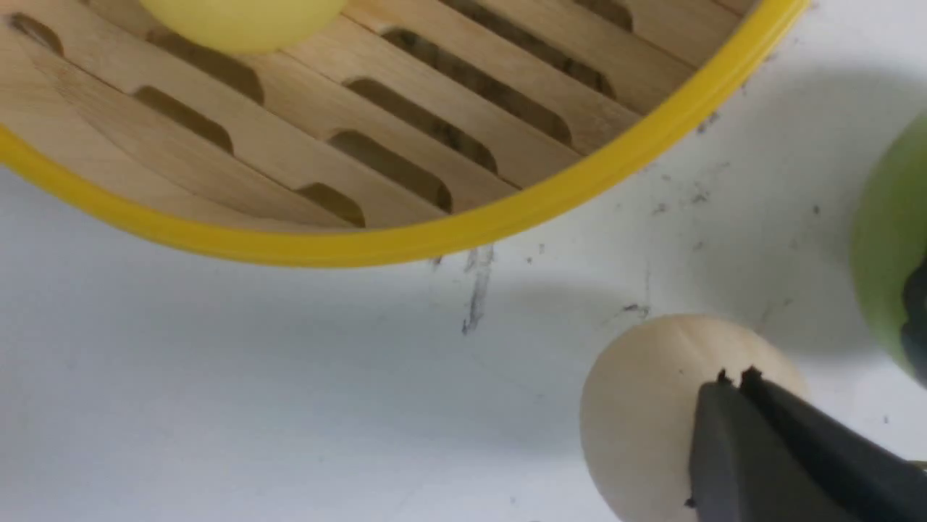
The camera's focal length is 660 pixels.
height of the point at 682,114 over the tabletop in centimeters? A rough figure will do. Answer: 6 centimeters
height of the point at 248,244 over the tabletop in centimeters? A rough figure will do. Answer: 6 centimeters
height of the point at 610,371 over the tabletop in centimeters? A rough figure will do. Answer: 3 centimeters
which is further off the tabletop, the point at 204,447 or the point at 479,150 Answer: the point at 479,150
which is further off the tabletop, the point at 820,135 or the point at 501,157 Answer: the point at 501,157
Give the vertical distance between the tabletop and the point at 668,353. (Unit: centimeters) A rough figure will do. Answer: 3 centimeters
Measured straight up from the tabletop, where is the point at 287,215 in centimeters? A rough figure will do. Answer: 3 centimeters
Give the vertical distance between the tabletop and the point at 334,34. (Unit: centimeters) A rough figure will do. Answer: 3 centimeters
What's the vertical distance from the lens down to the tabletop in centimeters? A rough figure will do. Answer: 18 centimeters
